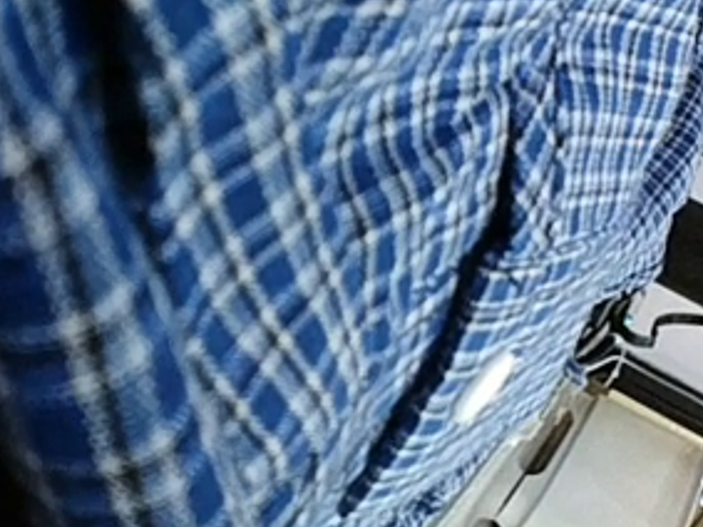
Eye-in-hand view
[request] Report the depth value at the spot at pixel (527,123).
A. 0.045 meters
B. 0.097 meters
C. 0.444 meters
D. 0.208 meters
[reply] B.
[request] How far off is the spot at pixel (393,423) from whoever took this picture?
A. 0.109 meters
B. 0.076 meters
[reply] A.
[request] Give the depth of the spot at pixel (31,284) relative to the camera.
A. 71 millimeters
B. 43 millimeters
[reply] B.
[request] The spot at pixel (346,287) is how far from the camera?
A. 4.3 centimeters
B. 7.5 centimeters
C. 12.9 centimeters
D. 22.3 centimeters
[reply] B.
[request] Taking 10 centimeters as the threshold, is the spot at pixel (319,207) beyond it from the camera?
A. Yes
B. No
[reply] B.
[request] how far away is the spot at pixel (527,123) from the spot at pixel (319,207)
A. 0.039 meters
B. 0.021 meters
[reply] A.
